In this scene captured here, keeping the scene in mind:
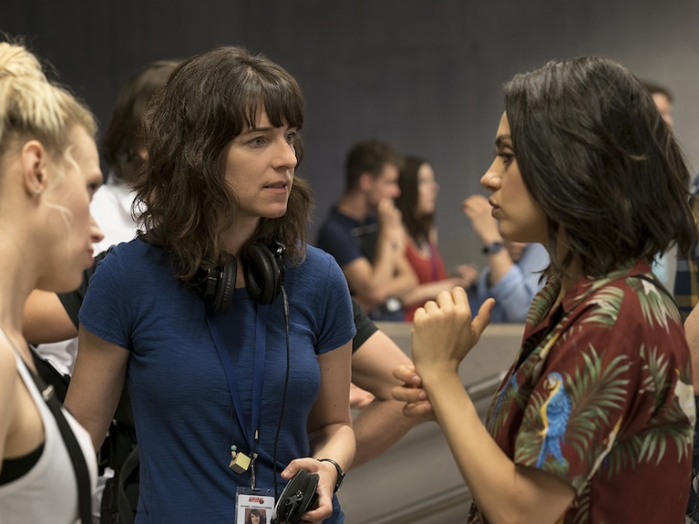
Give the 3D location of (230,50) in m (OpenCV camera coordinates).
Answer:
(-0.23, -0.41, 1.87)

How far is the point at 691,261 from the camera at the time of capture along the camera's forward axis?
225 centimetres

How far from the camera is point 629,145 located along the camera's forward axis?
137cm

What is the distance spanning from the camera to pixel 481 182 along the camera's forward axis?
1.55 m

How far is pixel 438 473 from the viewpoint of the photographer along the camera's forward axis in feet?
10.1

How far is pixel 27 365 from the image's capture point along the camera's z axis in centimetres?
125

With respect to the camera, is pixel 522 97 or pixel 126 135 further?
pixel 126 135

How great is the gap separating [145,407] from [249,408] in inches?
7.6

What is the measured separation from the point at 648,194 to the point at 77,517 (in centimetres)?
91

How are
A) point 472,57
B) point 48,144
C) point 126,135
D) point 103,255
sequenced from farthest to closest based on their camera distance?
point 472,57
point 126,135
point 103,255
point 48,144

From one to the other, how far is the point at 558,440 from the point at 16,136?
81 centimetres

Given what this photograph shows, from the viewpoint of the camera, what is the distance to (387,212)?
216 inches

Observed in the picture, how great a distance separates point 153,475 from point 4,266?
68 centimetres

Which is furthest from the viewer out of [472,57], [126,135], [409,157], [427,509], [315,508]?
[472,57]

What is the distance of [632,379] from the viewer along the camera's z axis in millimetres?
1269

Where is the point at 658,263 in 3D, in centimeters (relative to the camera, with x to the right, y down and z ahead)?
(48, 0, 149)

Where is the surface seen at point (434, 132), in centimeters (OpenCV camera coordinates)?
(68, -104, 773)

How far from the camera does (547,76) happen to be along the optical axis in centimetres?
140

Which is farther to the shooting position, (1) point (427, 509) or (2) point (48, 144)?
(1) point (427, 509)

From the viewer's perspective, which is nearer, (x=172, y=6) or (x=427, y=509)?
(x=427, y=509)

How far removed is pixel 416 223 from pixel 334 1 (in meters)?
2.80

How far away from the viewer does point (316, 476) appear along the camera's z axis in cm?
172

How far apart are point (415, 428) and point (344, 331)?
117 cm
